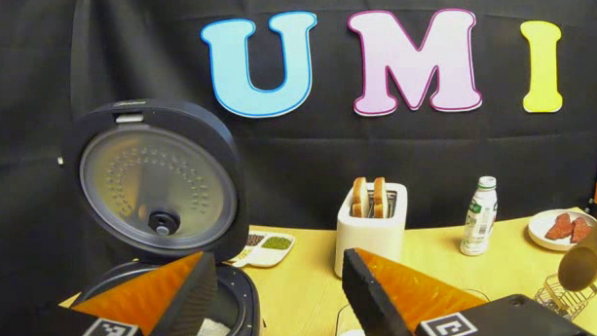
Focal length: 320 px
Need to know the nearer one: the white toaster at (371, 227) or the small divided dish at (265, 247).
the white toaster
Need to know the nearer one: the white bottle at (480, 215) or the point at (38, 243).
the white bottle at (480, 215)
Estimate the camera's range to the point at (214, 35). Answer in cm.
It's about 77.9 centimeters away.
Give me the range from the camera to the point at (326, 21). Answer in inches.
I'd estimate 28.5 inches.
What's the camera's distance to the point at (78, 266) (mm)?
832 millimeters, roughly.
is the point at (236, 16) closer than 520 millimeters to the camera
No.
